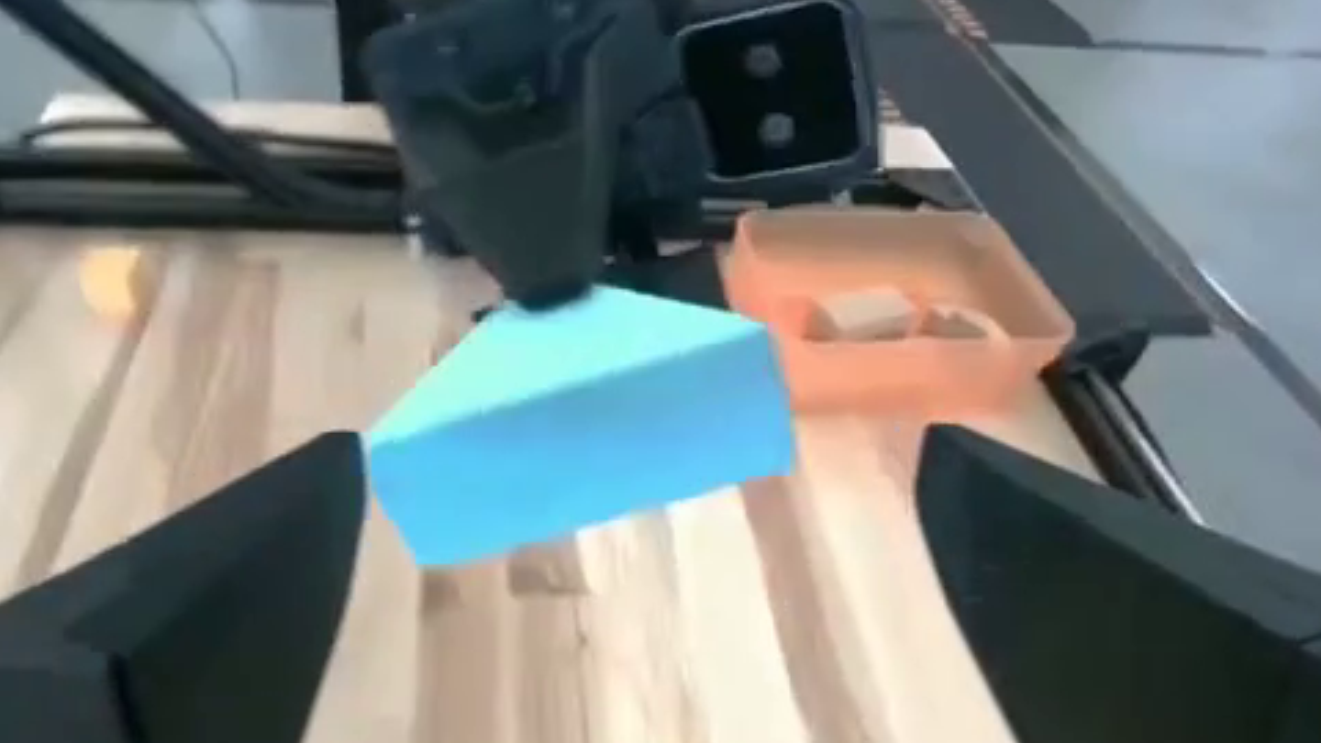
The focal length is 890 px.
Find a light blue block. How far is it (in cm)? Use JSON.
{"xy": [598, 408], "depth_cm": 11.7}
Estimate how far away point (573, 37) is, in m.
0.17
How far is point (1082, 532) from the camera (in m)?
0.08
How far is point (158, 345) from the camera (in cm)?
54.6
